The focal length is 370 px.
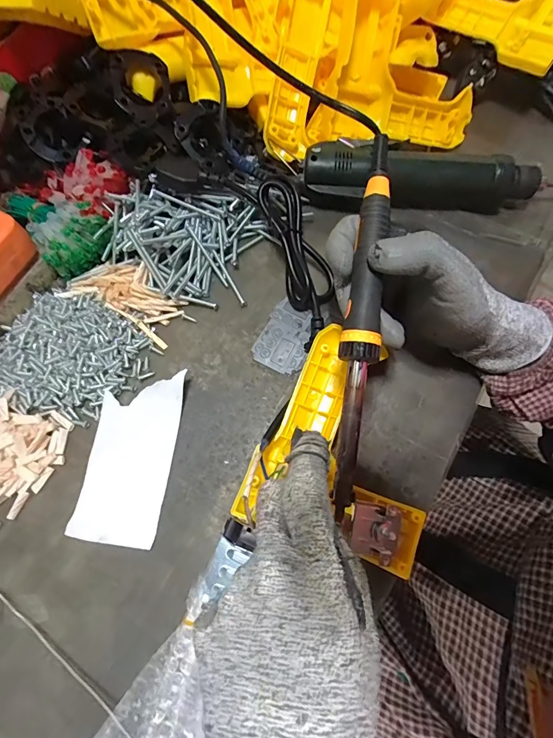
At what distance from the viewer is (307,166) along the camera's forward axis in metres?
0.337

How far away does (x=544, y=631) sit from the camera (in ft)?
0.827

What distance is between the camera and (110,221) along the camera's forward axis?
32.6cm

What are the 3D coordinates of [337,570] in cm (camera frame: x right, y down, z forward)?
(2.5, 8.1, 15.1)

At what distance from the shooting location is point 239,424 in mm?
295

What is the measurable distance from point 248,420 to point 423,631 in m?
0.294

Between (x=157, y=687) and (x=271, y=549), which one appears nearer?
(x=271, y=549)

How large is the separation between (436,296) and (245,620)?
196 millimetres

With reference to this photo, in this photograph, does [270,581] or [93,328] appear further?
[93,328]

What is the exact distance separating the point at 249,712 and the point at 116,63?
45.9cm

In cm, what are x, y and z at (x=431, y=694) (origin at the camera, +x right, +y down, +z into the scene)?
(14.0, 29.5, 33.9)

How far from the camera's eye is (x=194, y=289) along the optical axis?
0.329 metres

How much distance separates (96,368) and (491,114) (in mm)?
484

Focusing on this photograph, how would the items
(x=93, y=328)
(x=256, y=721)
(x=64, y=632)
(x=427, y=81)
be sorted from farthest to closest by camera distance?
1. (x=427, y=81)
2. (x=93, y=328)
3. (x=64, y=632)
4. (x=256, y=721)

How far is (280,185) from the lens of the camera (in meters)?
0.321

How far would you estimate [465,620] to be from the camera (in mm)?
338

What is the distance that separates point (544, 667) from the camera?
0.237 meters

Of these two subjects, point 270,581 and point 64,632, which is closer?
point 270,581

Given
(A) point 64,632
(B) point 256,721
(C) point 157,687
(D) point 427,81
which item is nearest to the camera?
(B) point 256,721

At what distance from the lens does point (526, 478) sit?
0.396 m

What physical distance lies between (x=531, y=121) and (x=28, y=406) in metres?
0.569

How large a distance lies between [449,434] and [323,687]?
198mm

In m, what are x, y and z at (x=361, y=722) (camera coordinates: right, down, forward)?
(0.032, 0.133, 0.141)
